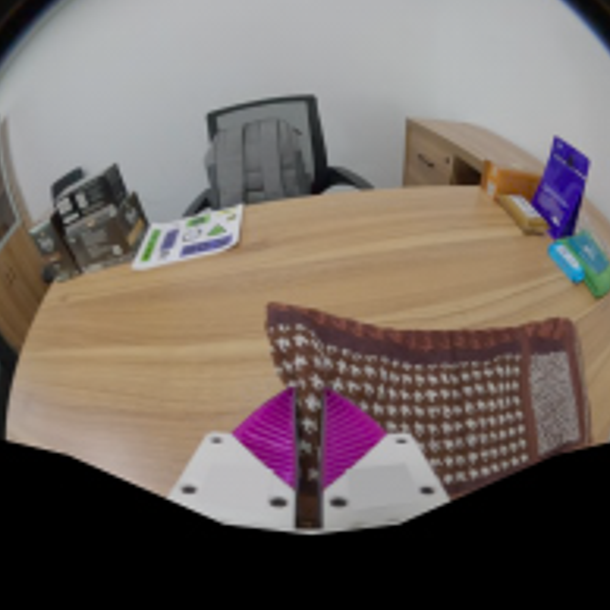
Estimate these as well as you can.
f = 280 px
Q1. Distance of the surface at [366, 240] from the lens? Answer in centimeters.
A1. Approximately 37.7 centimeters.

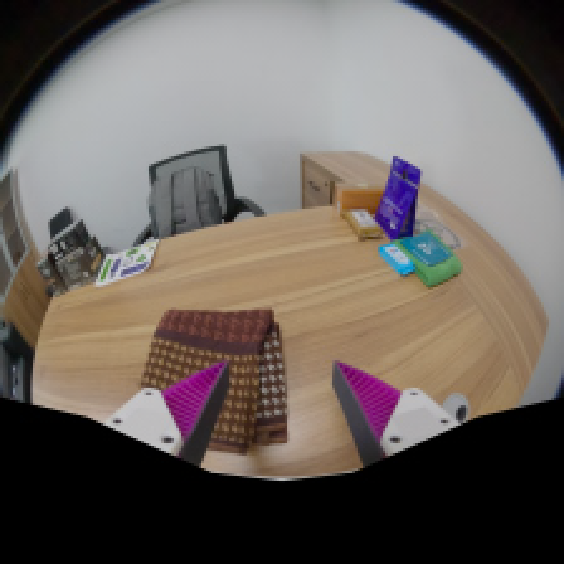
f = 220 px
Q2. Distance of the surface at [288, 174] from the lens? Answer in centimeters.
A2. Approximately 156.8 centimeters.

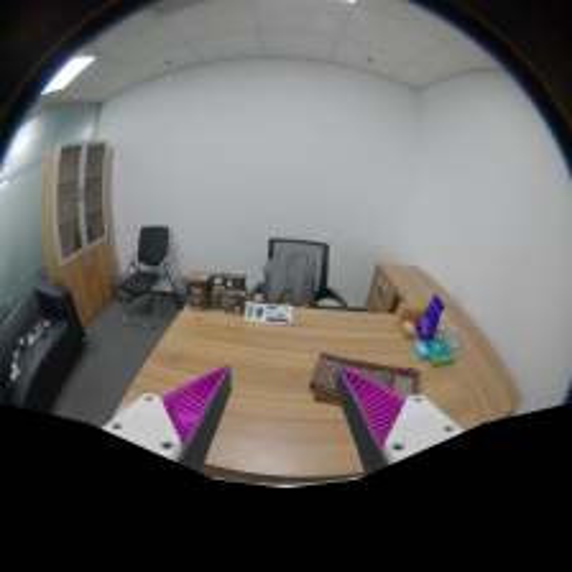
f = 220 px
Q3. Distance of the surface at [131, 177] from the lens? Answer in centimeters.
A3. Approximately 161.4 centimeters.

